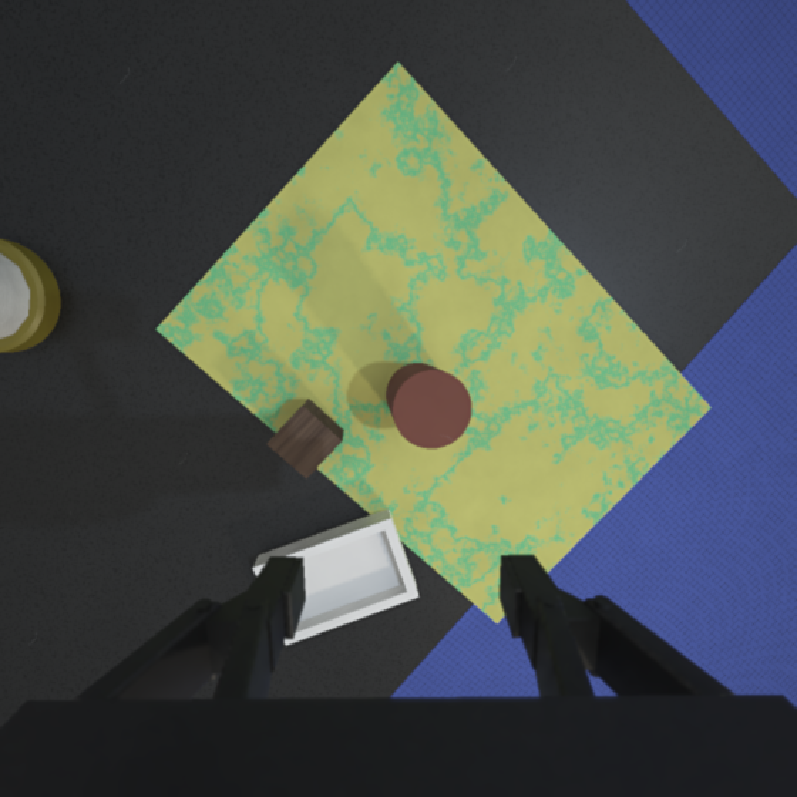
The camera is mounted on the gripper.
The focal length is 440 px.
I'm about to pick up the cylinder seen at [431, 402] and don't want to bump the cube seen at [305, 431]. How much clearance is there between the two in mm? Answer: 45
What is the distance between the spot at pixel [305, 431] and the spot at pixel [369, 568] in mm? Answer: 151
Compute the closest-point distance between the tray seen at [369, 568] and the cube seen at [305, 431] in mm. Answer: 65
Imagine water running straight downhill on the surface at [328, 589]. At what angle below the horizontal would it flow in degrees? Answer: 0
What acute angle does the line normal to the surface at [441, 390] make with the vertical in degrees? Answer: 0
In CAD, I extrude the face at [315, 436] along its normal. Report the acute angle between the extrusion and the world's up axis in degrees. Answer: 0
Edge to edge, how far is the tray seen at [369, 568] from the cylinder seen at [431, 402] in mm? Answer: 81
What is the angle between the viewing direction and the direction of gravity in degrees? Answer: 10
